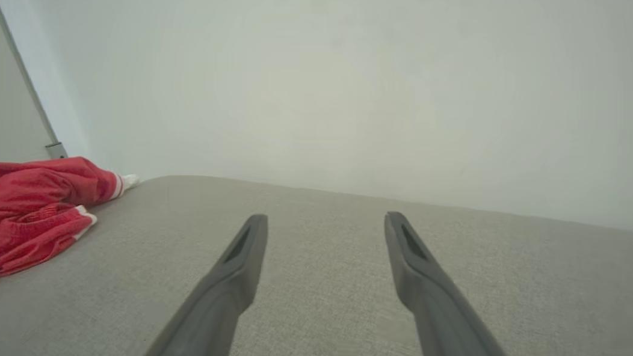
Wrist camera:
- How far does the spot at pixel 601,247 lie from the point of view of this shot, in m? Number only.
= 0.254
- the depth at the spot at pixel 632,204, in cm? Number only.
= 39.8
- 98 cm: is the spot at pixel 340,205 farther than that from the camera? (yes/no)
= no
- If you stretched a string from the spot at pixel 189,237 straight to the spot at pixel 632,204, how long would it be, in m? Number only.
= 0.634
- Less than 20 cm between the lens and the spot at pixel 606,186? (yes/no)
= no
